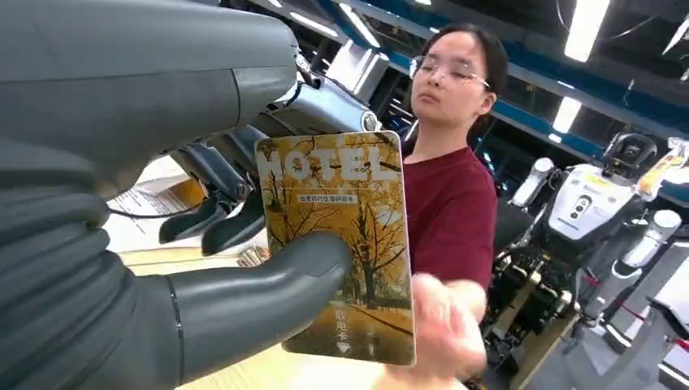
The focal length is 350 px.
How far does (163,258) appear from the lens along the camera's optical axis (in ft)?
1.22

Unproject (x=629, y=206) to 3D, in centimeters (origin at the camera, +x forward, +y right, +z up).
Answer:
(170.4, 139.5, -4.8)

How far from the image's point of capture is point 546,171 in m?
2.03

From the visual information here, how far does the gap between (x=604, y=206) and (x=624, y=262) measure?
0.28m

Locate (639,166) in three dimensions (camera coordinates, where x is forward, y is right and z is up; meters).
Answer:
(1.770, 1.503, 0.152)

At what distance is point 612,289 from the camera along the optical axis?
168.4 centimetres

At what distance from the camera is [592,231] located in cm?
177.3

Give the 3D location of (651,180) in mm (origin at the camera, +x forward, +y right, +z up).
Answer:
(1694, 1493, 78)

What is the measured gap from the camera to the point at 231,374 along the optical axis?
0.932 feet

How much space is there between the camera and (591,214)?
177.8 cm

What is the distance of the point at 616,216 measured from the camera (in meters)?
1.73

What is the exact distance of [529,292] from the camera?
198.8 cm

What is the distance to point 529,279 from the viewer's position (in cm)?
198.6
